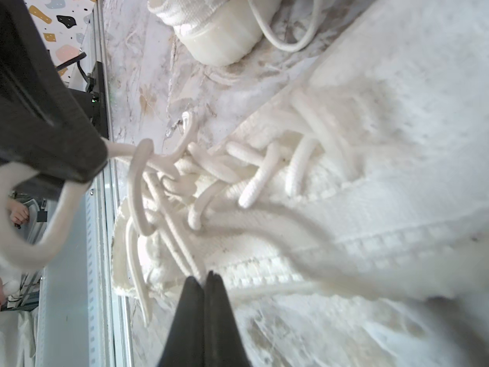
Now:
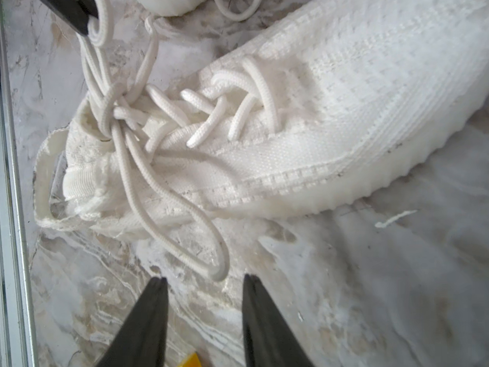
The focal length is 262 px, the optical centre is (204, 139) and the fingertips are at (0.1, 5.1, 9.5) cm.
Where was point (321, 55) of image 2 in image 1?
[405, 65]
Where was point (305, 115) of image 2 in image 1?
[392, 151]
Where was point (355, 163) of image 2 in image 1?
out of view
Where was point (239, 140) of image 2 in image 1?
[301, 194]
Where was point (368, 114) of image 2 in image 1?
out of view
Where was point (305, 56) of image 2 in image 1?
[380, 72]
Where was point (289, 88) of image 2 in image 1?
[364, 117]
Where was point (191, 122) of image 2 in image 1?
[240, 178]
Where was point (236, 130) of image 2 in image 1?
[293, 184]
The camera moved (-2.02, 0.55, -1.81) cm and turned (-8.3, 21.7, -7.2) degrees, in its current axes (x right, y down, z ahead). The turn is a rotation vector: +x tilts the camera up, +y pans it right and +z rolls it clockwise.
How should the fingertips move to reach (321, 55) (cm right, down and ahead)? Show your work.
Same point in image 1: (405, 65)
Lens distortion: small
Without the rotation = (405, 65) rotated by (8.3, -21.7, 7.2) degrees = (291, 57)
Parallax in x = 291 - 321 = -30 px
Pixels from centre = 291 - 204 = 87 px
Depth = (focal length * move right - pixels from centre * move ahead) / parallax = (262 * (-2.02) - 87 * (-1.81)) / (-30) = (-529.24 - (-157.47)) / (-30) = -371.77 / (-30) = 12.4 cm
Right of the camera ~ 5.5 cm
Down from the camera ~ -3.7 cm
Offset = (right, down, depth) - fingertips = (5.5, -3.7, 12.4) - (0.1, 5.1, 9.5) = (5.4, -8.8, 2.9) cm
Would the fingertips close on that exact spot? no
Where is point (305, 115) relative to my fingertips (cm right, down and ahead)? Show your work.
Same point in image 1: (392, 151)
Lens distortion: small
Without the rotation = (392, 151) rotated by (8.3, -21.7, 7.2) degrees = (269, 128)
Parallax in x = 269 - 305 = -36 px
Pixels from centre = 269 - 204 = 65 px
Depth = (focal length * move right - pixels from centre * move ahead) / parallax = (262 * (-2.02) - 65 * (-1.81)) / (-36) = (-529.24 - (-117.65)) / (-36) = -411.59 / (-36) = 11.4 cm
Right of the camera = (x - centre x) * depth / focal length = (305 - 204) * 11.4 / 262 = 4.4 cm
Down from the camera = (y - centre y) * depth / focal length = (115 - 139) * 11.4 / 262 = -1.0 cm
Offset = (right, down, depth) - fingertips = (4.4, -1.0, 11.4) - (0.1, 5.1, 9.5) = (4.3, -6.1, 1.9) cm
Would the fingertips close on that exact spot? no
